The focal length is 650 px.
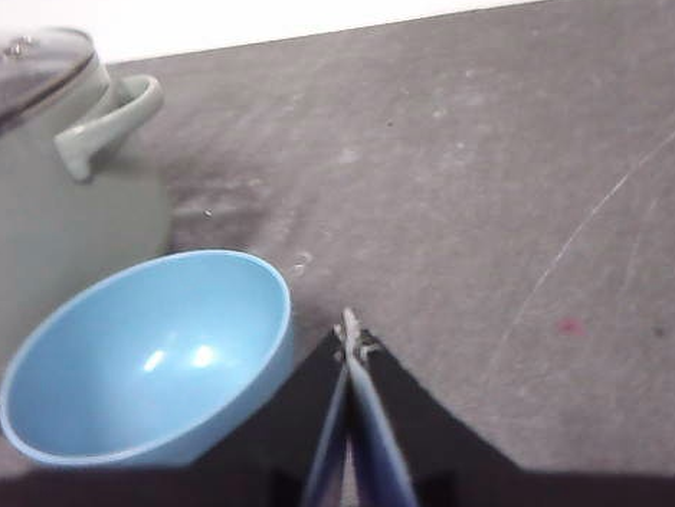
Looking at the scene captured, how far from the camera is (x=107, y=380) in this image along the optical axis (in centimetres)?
31.1

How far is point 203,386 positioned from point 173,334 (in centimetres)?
3.2

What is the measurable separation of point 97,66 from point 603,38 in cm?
44.5

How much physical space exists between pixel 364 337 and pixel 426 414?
1.49 inches

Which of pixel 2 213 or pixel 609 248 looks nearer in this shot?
pixel 2 213

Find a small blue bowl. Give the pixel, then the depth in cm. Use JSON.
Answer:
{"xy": [147, 357], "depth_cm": 32.3}

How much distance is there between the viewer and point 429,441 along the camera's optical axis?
8.7 centimetres

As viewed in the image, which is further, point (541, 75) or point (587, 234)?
point (541, 75)

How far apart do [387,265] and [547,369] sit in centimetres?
11.7

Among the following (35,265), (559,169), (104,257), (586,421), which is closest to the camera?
(586,421)

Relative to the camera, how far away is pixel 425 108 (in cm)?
54.1

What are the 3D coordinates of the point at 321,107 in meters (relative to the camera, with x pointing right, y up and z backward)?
(-0.015, 0.136, -0.597)

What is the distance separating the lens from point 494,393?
28.1cm

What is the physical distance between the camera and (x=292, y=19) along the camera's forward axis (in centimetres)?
79.9

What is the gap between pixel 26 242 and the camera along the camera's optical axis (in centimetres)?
30.2

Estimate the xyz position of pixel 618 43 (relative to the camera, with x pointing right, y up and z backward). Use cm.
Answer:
(24.6, 18.4, -55.7)

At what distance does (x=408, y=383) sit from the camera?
0.346ft

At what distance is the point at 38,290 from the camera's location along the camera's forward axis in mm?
310
